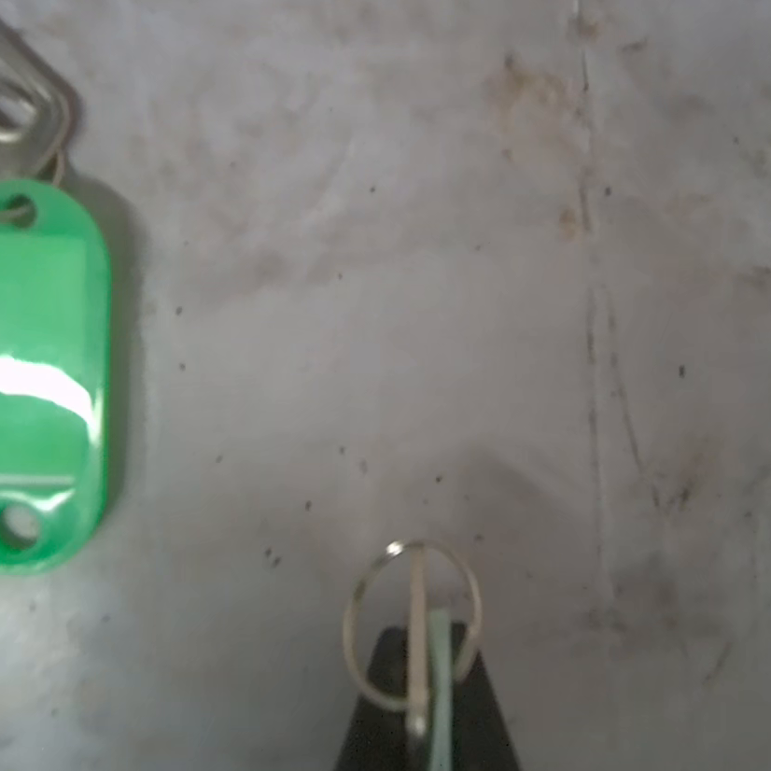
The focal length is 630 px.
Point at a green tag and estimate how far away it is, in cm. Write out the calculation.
Pixel: (20, 280)
Endpoints: (15, 571), (19, 181)
Size in pixels = √((19 - 15)² + (571 - 181)²) = 390 px
Physical size ≈ 4.9 cm
Distance from the camera = focal length × physical size / size in pixels = 630 × 4.9 / 390 = 7.9 cm
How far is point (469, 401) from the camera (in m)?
0.102
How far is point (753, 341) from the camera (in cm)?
11.6
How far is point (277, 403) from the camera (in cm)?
9.5
